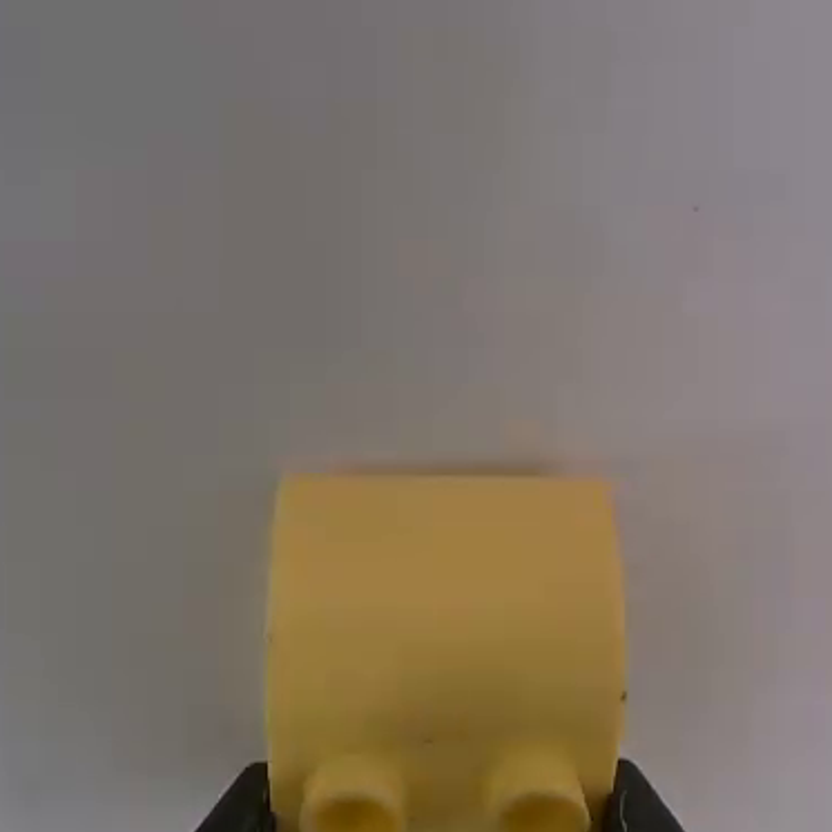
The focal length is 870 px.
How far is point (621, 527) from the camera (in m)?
0.096
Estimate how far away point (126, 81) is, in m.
0.071
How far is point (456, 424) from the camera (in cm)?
8.8
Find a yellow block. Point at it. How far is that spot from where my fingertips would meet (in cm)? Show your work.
Where the fingertips would meet: at (420, 815), depth ≈ 9.5 cm
Yellow block: at (449, 607), depth ≈ 8.0 cm
Forward = object depth - fingertip depth = 8.0 - 9.5 = -1.5 cm
Right of the fingertips ≈ 0.3 cm
Down from the fingertips ≈ -2.5 cm
Total distance = sqrt(forward^2 + right^2 + down^2) = sqrt((-1.5)^2 + 0.3^2 + (-2.5)^2) = 2.9 cm
